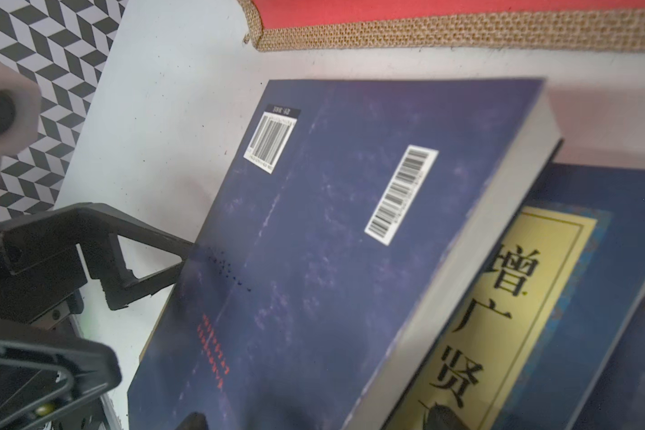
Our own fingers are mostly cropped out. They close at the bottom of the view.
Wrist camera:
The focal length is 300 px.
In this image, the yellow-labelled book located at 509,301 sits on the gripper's right.
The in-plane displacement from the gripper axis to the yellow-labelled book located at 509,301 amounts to 2.5 inches to the right and 1.4 inches up.
